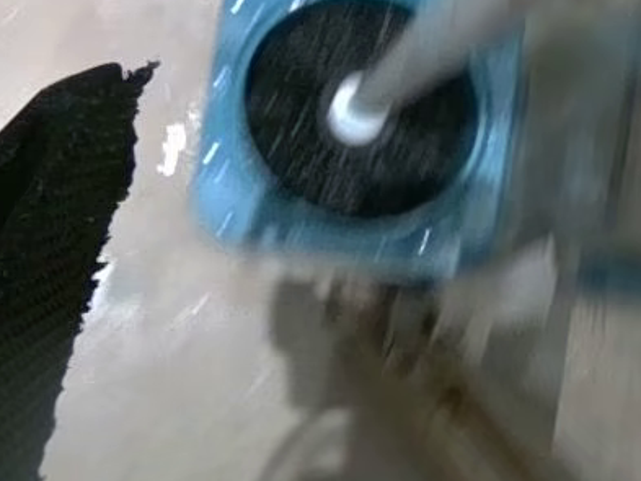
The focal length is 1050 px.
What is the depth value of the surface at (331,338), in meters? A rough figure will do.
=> Estimated at 0.52 meters.
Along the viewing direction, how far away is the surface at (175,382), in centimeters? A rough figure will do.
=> Close to 52 centimeters.
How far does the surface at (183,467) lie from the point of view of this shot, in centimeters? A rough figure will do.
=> 52 centimeters.
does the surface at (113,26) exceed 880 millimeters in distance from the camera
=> no
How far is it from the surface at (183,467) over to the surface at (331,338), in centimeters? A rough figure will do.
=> About 9 centimeters.
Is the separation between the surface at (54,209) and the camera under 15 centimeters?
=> yes
